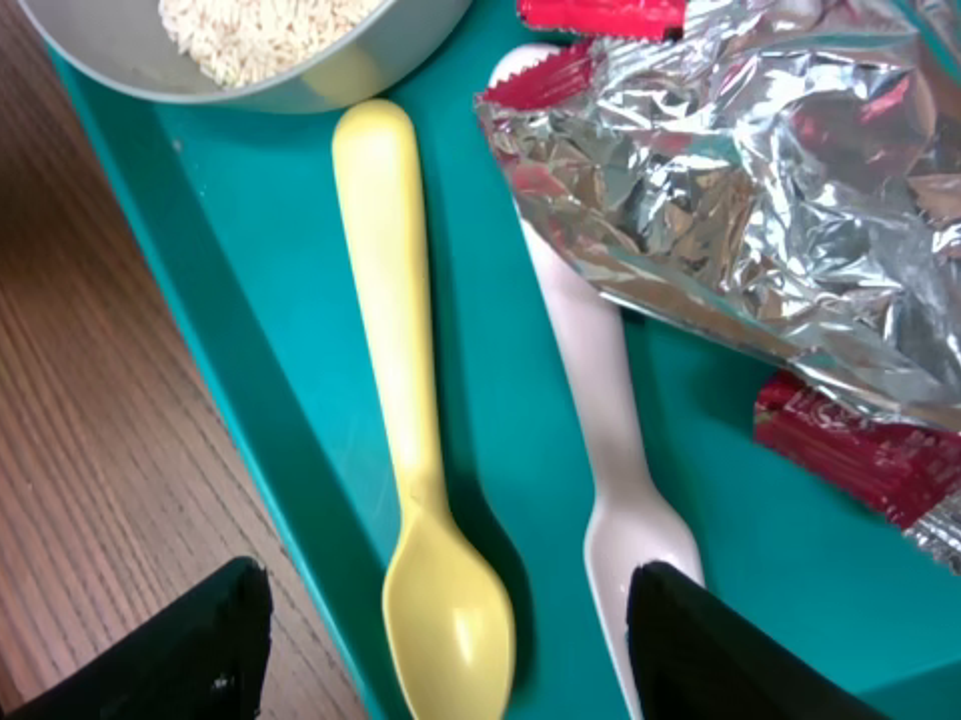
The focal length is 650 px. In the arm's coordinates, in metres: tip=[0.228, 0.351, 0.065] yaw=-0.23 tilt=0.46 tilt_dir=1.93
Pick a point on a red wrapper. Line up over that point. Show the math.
Red wrapper: at (899, 467)
Going straight down, the gripper lands at: (521, 481)
Error right in the picture ≈ 0.071 m
Error up in the picture ≈ 0.016 m
Picture right, in the arm's axes = (cos(yaw), sin(yaw)) = (cos(-0.23), sin(-0.23)) = (0.974, -0.228)
Picture up, in the arm's axes = (-sin(yaw), cos(yaw)) = (0.228, 0.974)
Move = error right × picture right + error up × picture up = 0.071 × (0.974, -0.228) + 0.016 × (0.228, 0.974) = (0.073, -0.001) m
New position = tip + move = (0.228, 0.351) + (0.073, -0.001) = (0.301, 0.350) m
Distance to move = √(0.073² + (-0.001)²) = 0.073 m
Lined up already (within 0.02 m)? 0.073 ≥ 0.02, so no
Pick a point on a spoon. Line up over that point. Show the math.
Spoon: at (445, 601)
Going straight down, the gripper lands at: (521, 481)
Error right in the picture ≈ -0.016 m
Error up in the picture ≈ -0.028 m
Picture right, in the arm's axes = (cos(yaw), sin(yaw)) = (cos(-0.23), sin(-0.23)) = (0.974, -0.228)
Picture up, in the arm's axes = (-sin(yaw), cos(yaw)) = (0.228, 0.974)
Move = error right × picture right + error up × picture up = -0.016 × (0.974, -0.228) + (-0.028) × (0.228, 0.974) = (-0.022, -0.024) m
New position = tip + move = (0.228, 0.351) + (-0.022, -0.024) = (0.206, 0.327) m
Distance to move = √((-0.022)² + (-0.024)²) = 0.033 m
Lined up already (within 0.02 m)? 0.033 ≥ 0.02, so no
